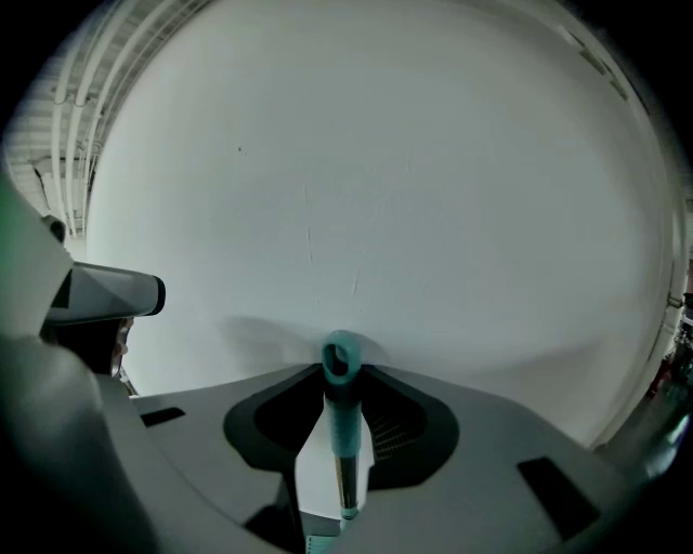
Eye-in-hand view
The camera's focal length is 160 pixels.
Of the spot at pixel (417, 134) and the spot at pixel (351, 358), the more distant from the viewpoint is the spot at pixel (351, 358).
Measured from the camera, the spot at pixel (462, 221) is 0.065 metres away.
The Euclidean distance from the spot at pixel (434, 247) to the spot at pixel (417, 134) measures 0.056 metres.
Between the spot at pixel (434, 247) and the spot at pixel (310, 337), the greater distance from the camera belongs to the spot at pixel (310, 337).
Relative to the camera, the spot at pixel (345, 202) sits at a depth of 0.074 metres.
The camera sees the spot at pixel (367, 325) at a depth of 0.083 metres.
